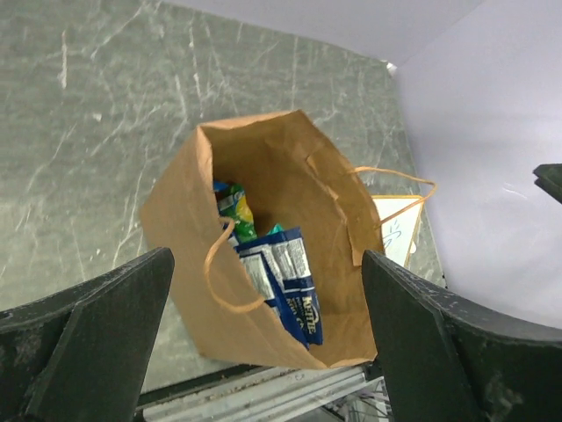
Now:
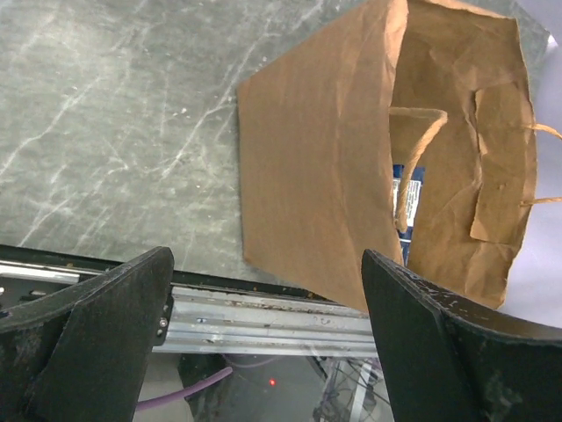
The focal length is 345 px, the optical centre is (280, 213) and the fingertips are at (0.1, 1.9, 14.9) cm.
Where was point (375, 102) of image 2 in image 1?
[210, 216]
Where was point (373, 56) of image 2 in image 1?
[199, 184]
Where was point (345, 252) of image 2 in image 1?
[250, 326]
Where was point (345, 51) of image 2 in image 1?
[185, 181]
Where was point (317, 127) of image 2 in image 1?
[190, 240]
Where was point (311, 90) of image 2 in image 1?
[177, 213]
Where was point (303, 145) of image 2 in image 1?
[189, 254]
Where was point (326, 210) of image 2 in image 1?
[225, 298]
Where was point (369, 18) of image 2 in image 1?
[189, 155]
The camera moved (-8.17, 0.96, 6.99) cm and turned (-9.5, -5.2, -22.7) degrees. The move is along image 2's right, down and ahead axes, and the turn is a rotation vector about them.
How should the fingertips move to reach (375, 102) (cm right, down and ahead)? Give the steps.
Match in image 1: (210, 216)
Lens distortion: small
Corrected for the turn = (210, 216) rotated by (9.5, 5.2, 22.7) degrees = (256, 139)
Shift in x = 256 - 375 = -119 px
Pixels from centre = 256 - 280 = -24 px
Depth = (focal length · move right - pixels from centre · move ahead) / shift = (345 · (-8.17) - (-24) · 6.99) / (-119) = (-2818.65 - (-167.76)) / (-119) = -2650.89 / (-119) = 22.3 cm
Right of the camera = (x - centre x) · depth / focal length = (375 - 280) · 22.3 / 345 = 6.1 cm
Down from the camera = (y - centre y) · depth / focal length = (102 - 213) · 22.3 / 345 = -7.2 cm
From the fingertips = (right, down, depth) - fingertips = (6.1, -7.2, 22.3) - (0.1, 1.9, 14.9) = (6.0, -9.1, 7.4) cm
Would closing now pinch that exact spot? no
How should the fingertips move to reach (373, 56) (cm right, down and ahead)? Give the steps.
Match in image 1: (199, 184)
Lens distortion: small
Corrected for the turn = (199, 184) rotated by (9.5, 5.2, 22.7) degrees = (258, 104)
Shift in x = 258 - 373 = -115 px
Pixels from centre = 258 - 280 = -22 px
Depth = (focal length · move right - pixels from centre · move ahead) / shift = (345 · (-8.17) - (-22) · 6.99) / (-115) = (-2818.65 - (-153.78)) / (-115) = -2664.87 / (-115) = 23.2 cm
Right of the camera = (x - centre x) · depth / focal length = (373 - 280) · 23.2 / 345 = 6.3 cm
Down from the camera = (y - centre y) · depth / focal length = (56 - 213) · 23.2 / 345 = -10.6 cm
From the fingertips = (right, down, depth) - fingertips = (6.3, -10.6, 23.2) - (0.1, 1.9, 14.9) = (6.2, -12.5, 8.3) cm
Would closing now pinch that exact spot? no
